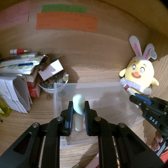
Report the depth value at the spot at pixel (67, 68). 0.311 meters
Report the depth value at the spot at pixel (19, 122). 0.159 meters
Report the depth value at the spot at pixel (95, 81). 0.397 meters
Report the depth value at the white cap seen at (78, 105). 0.102 meters
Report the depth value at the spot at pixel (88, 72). 0.353 meters
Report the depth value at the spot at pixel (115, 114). 0.250 meters
